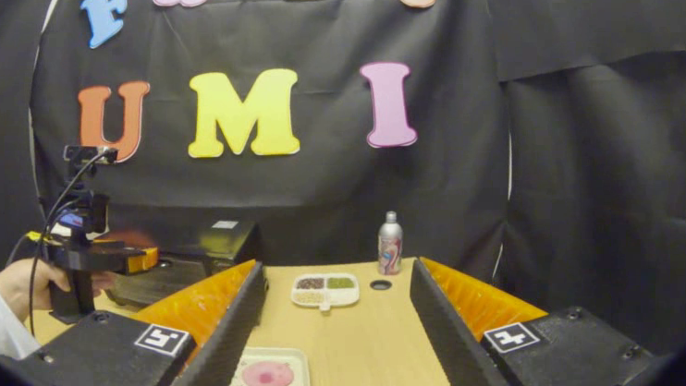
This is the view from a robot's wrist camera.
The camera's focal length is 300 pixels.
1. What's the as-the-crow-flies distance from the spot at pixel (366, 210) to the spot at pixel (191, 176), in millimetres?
578 mm
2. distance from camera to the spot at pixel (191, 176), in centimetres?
87.3 cm
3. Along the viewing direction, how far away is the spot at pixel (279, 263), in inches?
37.4 in
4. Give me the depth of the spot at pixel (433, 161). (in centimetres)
98.0 cm
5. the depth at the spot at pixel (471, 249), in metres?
1.015 m
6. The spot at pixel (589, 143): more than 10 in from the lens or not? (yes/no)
yes
